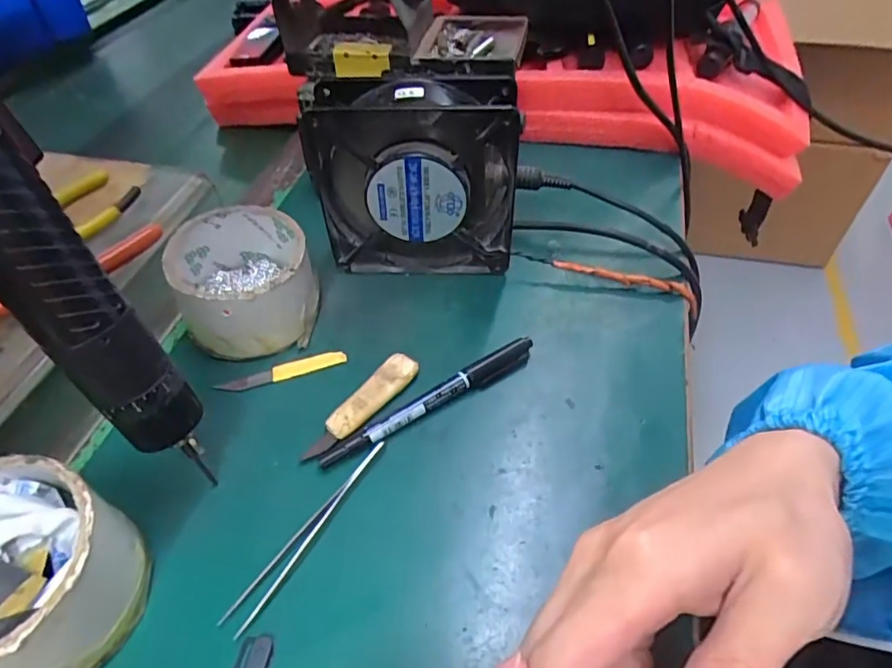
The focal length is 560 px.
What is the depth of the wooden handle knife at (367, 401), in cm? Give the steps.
Edges: (304, 461), (411, 358)
Real size across the view ≈ 8.3 cm
Size in the image = √((411 − 304)² + (461 − 358)²) = 149 px
Distance from the camera = focal length × real size / size in the image = 560 × 8.3 / 149 = 31.2 cm
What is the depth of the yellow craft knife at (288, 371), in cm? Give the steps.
Edges: (217, 390), (346, 355)
Real size across the view ≈ 8.0 cm
Size in the image = √((346 − 217)² + (390 − 355)²) = 134 px
Distance from the camera = focal length × real size / size in the image = 560 × 8.0 / 134 = 33.4 cm
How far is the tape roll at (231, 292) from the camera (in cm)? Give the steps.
Edges: (167, 281), (319, 281)
Real size across the view ≈ 9.4 cm
Size in the image = 319 − 167 = 152 px
Distance from the camera = focal length × real size / size in the image = 560 × 9.4 / 152 = 34.6 cm
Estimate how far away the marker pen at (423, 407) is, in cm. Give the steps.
Edges: (319, 464), (532, 345)
Real size across the view ≈ 13.7 cm
Size in the image = √((532 − 319)² + (464 − 345)²) = 244 px
Distance from the camera = focal length × real size / size in the image = 560 × 13.7 / 244 = 31.4 cm
